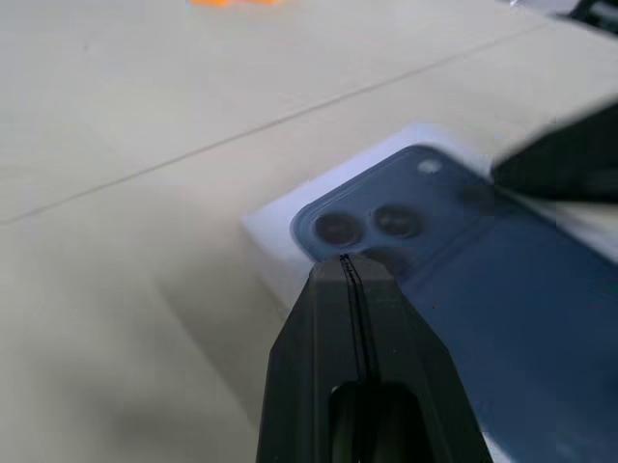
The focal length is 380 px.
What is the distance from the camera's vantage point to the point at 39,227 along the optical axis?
143mm

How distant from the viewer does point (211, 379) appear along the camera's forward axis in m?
0.11

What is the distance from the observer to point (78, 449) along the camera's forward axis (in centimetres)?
9.5

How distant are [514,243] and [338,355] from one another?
0.09 metres

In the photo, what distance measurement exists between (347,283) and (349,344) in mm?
17

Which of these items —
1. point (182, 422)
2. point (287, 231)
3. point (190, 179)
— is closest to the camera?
point (182, 422)

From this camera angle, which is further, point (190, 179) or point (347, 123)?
point (347, 123)

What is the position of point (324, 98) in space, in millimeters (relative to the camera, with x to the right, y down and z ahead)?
(8, -87, 236)

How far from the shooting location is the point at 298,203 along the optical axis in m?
0.14

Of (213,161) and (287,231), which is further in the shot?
(213,161)

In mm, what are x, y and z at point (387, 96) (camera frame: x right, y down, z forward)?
(50, -93, 249)

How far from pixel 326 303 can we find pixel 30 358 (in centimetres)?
9.7

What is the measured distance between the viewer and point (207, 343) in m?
0.12

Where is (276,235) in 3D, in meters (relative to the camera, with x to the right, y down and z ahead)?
(-0.012, 0.000, 0.133)

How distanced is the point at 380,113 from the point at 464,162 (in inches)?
4.08

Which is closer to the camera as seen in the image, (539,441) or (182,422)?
(539,441)

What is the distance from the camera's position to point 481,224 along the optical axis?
0.408 ft

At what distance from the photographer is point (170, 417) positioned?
0.341 ft

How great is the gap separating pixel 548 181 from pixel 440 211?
0.03m

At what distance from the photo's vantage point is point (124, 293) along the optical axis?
128 millimetres

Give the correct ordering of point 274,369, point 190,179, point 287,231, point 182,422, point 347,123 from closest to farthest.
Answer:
point 274,369 → point 182,422 → point 287,231 → point 190,179 → point 347,123

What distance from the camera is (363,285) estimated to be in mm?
74
